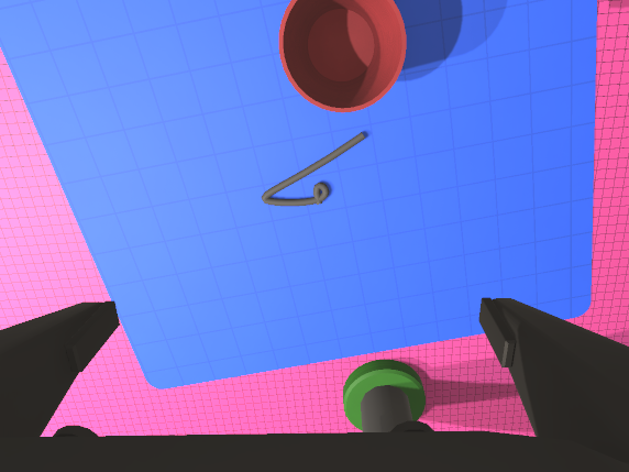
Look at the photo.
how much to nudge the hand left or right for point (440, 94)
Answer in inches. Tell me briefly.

Measured sideways from the fingers, the position of point (440, 94) is 3.7 in to the right.

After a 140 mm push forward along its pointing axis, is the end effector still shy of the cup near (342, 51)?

Yes

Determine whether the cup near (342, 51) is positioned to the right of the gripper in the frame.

Yes

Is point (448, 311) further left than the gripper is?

No

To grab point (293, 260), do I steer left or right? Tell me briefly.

To center on point (293, 260), the arm must translate left.

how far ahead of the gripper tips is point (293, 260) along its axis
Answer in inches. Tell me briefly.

Along where the gripper points, the separation between its tips and point (293, 260) is 13.3 in.

